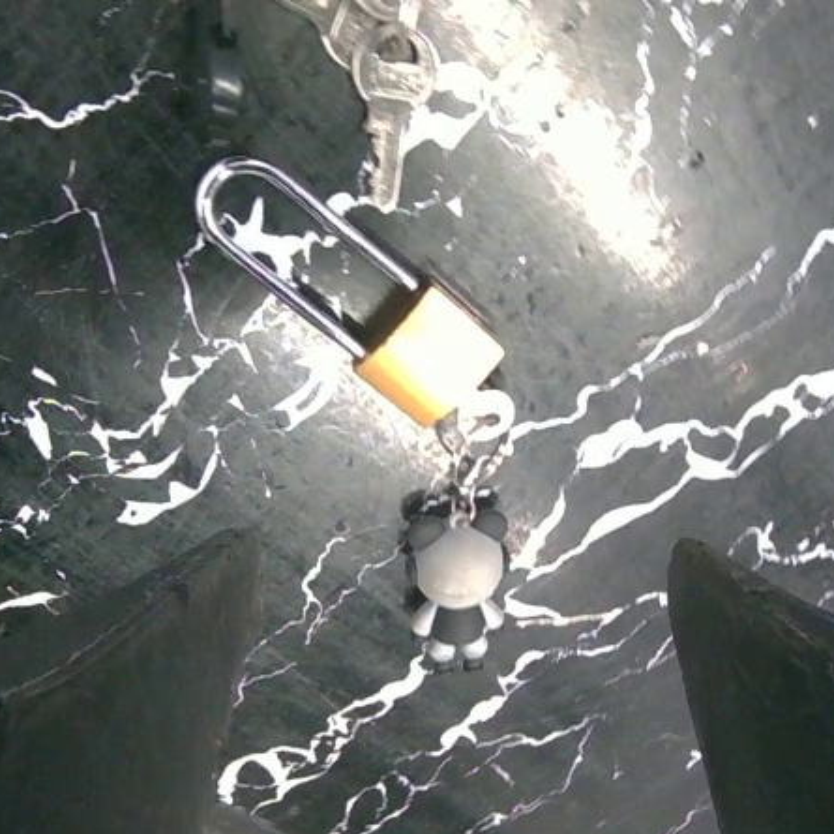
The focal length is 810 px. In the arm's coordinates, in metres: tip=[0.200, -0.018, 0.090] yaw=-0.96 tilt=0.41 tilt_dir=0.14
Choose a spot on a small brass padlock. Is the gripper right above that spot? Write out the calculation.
Small brass padlock: at (431, 355)
Where the gripper would land: (411, 401)
Offset right in the picture: about 0.006 m
Offset up in the picture: about 0.012 m
Picture right, in the arm's axes = (cos(yaw), sin(yaw)) = (cos(-0.96), sin(-0.96)) = (0.574, -0.819)
Picture up, in the arm's axes = (-sin(yaw), cos(yaw)) = (0.819, 0.574)
Move = offset right * picture right + offset up * picture up = 0.006 * (0.574, -0.819) + 0.012 * (0.819, 0.574) = (0.013, 0.002) m
Target = tip + move = (0.200, -0.018) + (0.013, 0.002) = (0.213, -0.016) m
Length of the move = sqrt(0.013^2 + 0.002^2) = 0.013 m
Lined up (within 0.02 m)? 0.013 < 0.02, so yes
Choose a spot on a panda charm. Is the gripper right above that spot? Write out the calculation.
Panda charm: at (456, 570)
Where the gripper would land: (411, 401)
Offset right in the picture: about 0.012 m
Offset up in the picture: about -0.055 m
Picture right, in the arm's axes = (cos(yaw), sin(yaw)) = (cos(-0.96), sin(-0.96)) = (0.574, -0.819)
Picture up, in the arm's axes = (-sin(yaw), cos(yaw)) = (0.819, 0.574)
Move = offset right * picture right + offset up * picture up = 0.012 * (0.574, -0.819) + (-0.055) * (0.819, 0.574) = (-0.038, -0.041) m
Target = tip + move = (0.200, -0.018) + (-0.038, -0.041) = (0.162, -0.059) m
Length of the move = sqrt((-0.038)^2 + (-0.041)^2) = 0.056 m
Lined up (within 0.02 m)? 0.056 >= 0.02, so no
